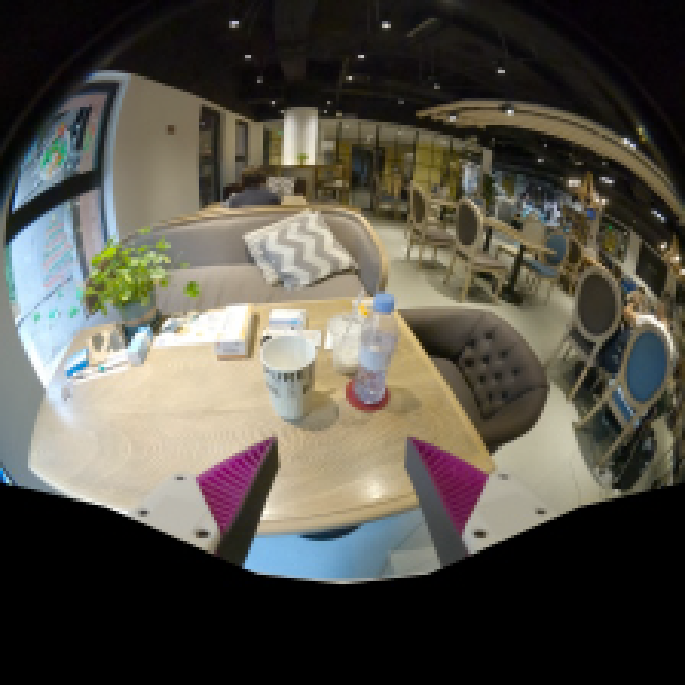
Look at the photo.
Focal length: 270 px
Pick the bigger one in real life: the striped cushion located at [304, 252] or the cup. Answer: the striped cushion
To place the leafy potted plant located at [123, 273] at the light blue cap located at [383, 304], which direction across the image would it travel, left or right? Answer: right
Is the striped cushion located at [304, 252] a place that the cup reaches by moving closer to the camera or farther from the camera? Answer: farther
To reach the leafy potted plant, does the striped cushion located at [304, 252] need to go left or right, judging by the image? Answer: left
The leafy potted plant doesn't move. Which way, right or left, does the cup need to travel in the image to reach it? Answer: left
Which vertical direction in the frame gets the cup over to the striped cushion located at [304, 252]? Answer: up
